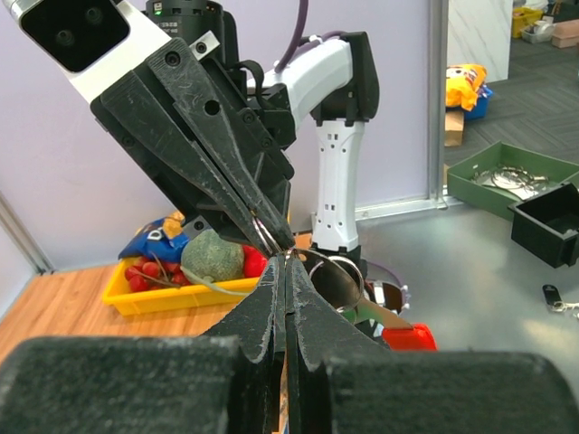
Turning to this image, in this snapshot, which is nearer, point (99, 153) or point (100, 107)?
point (100, 107)

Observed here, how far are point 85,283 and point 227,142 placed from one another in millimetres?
873

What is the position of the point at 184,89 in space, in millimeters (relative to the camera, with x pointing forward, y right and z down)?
(195, -52, -63)

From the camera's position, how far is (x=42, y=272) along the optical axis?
1025 millimetres

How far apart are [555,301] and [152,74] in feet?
2.251

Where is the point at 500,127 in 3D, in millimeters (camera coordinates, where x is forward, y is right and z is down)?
(2953, 1599, -682)

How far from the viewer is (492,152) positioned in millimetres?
947

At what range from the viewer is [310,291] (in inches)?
4.36

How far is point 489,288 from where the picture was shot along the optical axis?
0.674m

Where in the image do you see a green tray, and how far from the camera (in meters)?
(514,175), 0.922 meters

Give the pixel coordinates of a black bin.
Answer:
(569, 225)

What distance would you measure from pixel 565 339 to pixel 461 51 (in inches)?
146.81

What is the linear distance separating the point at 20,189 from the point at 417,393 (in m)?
1.093

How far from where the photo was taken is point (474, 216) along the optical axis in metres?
0.846

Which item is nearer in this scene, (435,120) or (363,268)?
(363,268)

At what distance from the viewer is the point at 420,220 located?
87.0 centimetres

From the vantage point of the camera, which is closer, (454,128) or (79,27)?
(79,27)

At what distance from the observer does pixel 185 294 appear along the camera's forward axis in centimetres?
74.0

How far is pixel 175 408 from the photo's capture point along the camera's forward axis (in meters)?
0.030

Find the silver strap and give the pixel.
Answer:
(377, 312)
